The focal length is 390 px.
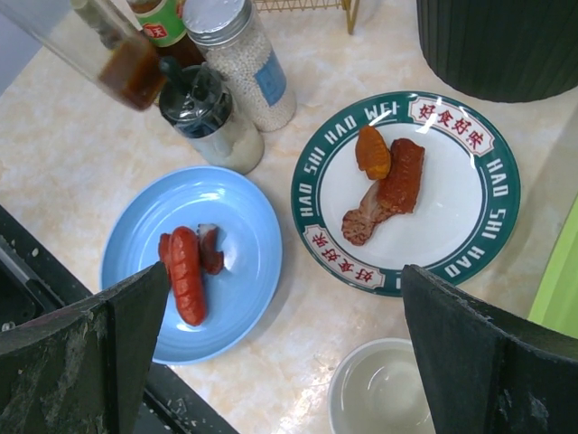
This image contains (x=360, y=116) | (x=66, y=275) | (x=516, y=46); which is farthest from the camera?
(x=66, y=275)

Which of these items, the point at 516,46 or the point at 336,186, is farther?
the point at 336,186

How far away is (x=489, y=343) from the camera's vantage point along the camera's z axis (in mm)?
83

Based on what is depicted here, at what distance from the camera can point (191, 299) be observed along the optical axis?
36.5 cm

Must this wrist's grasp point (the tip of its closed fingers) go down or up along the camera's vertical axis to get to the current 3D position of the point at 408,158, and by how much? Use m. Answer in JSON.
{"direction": "up", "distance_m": 0.074}

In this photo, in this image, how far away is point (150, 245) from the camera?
0.42 meters

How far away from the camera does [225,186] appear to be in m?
0.41

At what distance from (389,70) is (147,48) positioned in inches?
9.74

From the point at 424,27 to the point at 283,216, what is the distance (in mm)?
228

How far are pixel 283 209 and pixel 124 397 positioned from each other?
0.30 meters

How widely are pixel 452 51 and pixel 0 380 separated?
38.8 centimetres

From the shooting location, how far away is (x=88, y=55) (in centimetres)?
30.6

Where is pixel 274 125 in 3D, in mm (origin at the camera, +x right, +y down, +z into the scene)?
(-16, -99, 425)

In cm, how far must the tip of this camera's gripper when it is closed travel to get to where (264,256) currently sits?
23.3

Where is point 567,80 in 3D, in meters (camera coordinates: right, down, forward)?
(0.248, -0.121, 0.342)

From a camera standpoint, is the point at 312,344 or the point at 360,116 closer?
the point at 312,344

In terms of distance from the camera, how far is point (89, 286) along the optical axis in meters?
0.44

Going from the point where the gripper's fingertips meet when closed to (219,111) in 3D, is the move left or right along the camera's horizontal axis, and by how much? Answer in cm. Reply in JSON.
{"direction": "left", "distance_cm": 5.9}

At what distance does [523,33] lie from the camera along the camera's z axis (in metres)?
0.29

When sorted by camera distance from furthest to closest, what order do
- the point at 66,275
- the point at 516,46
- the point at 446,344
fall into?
1. the point at 66,275
2. the point at 516,46
3. the point at 446,344

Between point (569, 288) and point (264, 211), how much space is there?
10.50 inches

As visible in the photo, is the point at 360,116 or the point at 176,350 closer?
the point at 176,350

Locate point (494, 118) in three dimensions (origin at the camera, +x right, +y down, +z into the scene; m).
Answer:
(0.198, -0.094, 0.372)

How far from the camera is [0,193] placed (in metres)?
0.53

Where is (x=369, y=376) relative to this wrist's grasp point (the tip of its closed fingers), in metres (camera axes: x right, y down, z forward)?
(0.060, 0.093, 0.129)

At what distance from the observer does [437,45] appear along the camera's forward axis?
0.36 metres

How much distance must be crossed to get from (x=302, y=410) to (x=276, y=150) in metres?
0.26
